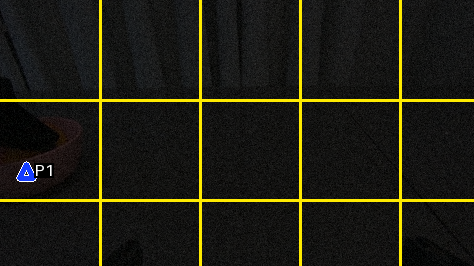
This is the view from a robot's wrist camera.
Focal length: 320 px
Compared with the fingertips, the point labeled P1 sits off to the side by 205 mm left.
